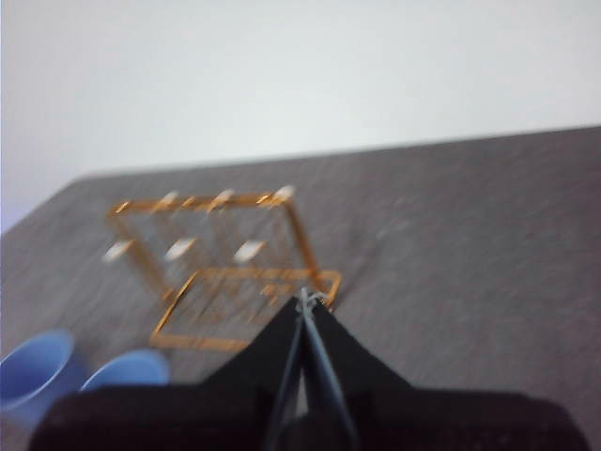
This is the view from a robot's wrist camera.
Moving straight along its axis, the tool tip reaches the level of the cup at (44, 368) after 25cm.
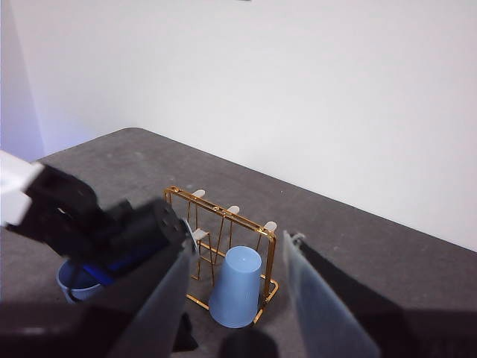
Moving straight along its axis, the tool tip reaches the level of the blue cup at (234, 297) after 29cm.
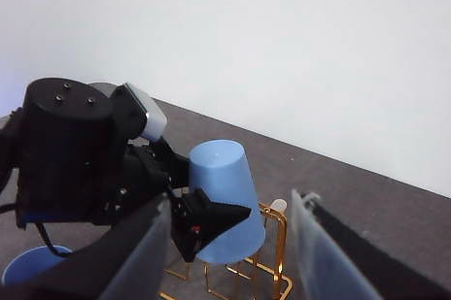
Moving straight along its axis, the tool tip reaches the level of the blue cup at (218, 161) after 22cm.
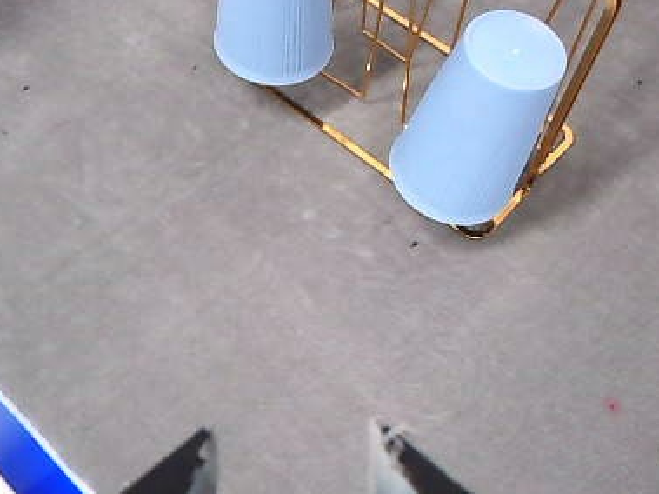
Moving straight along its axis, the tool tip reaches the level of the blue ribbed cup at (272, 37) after 40cm.
